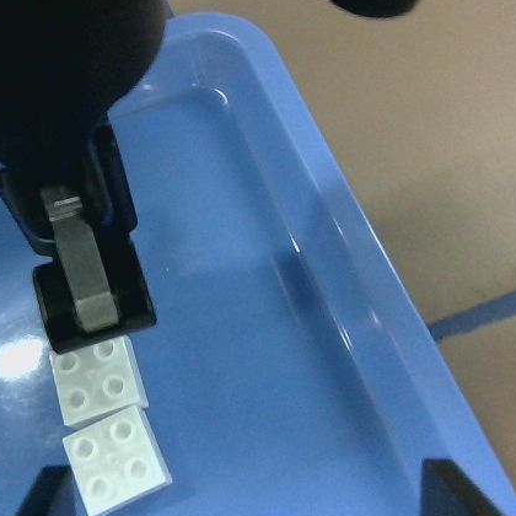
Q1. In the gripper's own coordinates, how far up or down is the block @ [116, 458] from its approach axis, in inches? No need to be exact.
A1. It's 1in down.

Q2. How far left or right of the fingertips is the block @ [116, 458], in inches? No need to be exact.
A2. From here, 2in to the left.

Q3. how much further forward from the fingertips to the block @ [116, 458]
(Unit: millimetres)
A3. Something like 59mm.

